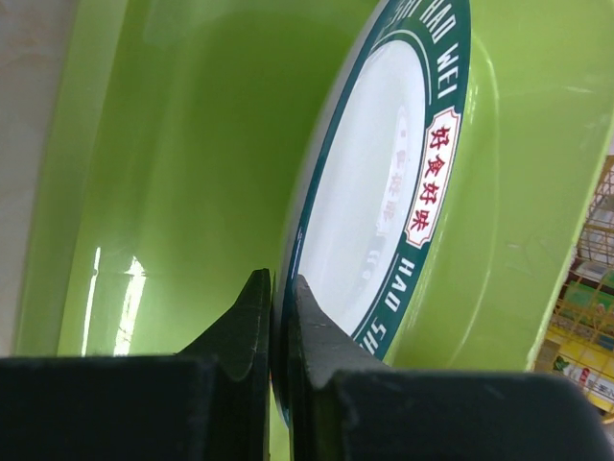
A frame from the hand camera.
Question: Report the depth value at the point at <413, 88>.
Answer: About 19.4 centimetres.

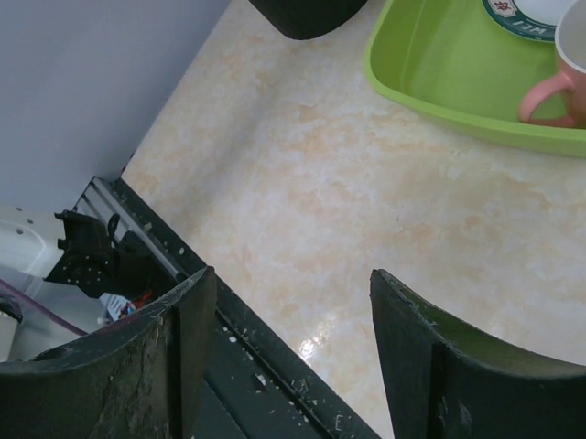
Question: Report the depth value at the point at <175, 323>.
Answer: About 9.9 centimetres.

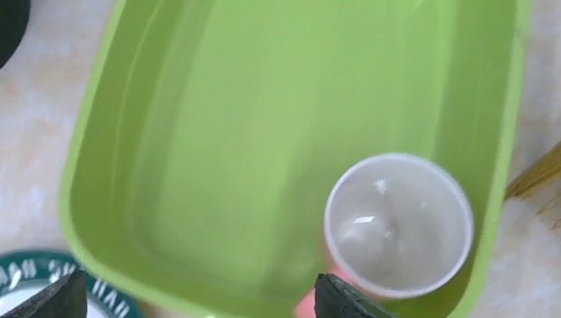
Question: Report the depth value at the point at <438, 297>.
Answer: About 32.6 centimetres.

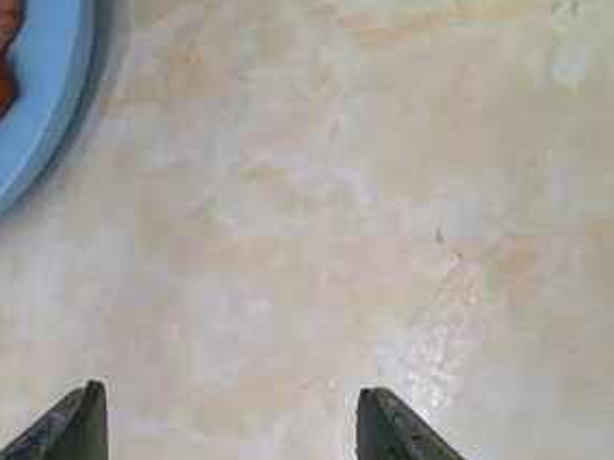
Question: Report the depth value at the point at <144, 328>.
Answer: About 40.8 centimetres.

